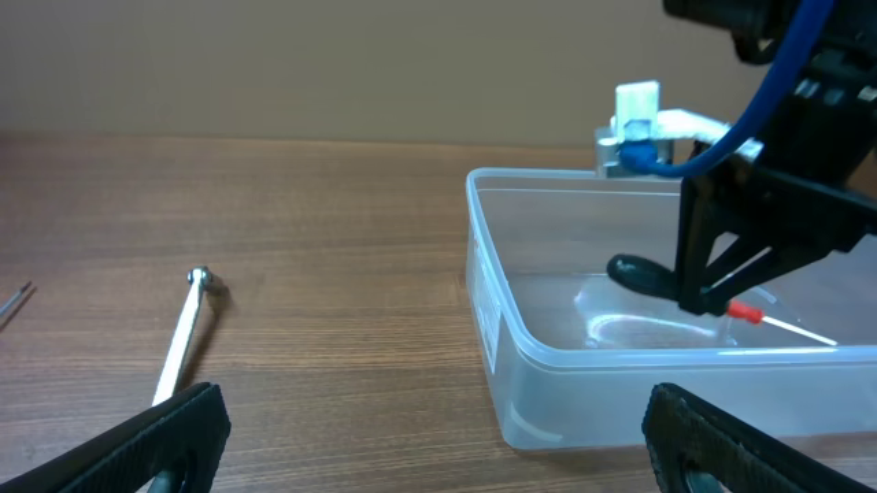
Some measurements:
The lateral move that lines the hand up with the screwdriver @ (x=744, y=312) is 209 mm to the right.
The lateral move that lines the hand up with the container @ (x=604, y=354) is 75 mm to the right.
